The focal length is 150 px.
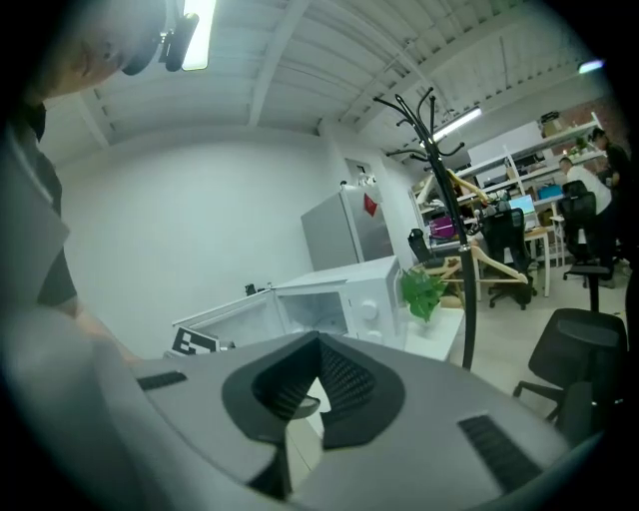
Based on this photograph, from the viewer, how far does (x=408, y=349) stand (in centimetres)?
35.2

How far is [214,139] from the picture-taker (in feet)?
3.606

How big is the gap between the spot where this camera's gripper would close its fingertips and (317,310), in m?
0.645

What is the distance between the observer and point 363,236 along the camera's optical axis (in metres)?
0.969

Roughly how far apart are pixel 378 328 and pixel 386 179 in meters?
2.280

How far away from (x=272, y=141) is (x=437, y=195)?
3203mm

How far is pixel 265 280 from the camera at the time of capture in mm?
1168

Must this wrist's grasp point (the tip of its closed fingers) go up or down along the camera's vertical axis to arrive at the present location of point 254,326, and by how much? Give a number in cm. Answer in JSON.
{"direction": "down", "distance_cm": 20.7}

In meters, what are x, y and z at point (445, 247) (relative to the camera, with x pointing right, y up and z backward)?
(2.216, 0.110, -2.208)

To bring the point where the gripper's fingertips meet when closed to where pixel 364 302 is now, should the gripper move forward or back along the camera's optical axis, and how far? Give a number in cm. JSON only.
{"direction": "forward", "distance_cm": 21.7}

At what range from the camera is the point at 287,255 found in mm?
1293

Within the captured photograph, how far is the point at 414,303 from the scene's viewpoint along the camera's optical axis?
390 mm

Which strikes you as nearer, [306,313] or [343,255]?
[306,313]

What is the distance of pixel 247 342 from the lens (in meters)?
0.441

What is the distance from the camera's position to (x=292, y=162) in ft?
4.839

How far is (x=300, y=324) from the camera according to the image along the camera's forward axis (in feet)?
1.997

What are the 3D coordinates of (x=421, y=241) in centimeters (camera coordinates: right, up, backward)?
(161.4, 19.5, -212.7)

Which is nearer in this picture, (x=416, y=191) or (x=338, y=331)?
(x=338, y=331)

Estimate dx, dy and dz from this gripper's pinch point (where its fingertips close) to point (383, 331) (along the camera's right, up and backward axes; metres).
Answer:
(0.152, -0.127, -0.200)

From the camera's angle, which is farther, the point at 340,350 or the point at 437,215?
the point at 437,215

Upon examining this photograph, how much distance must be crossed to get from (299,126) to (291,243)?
1643 mm

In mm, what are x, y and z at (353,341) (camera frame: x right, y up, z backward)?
(23, -62, -95)

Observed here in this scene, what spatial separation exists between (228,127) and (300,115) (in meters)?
0.917

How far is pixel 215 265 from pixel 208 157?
101.8 cm

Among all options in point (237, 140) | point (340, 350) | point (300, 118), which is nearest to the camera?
point (340, 350)

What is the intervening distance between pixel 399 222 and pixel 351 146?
1231 mm

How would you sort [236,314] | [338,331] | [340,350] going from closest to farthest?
[340,350] → [236,314] → [338,331]
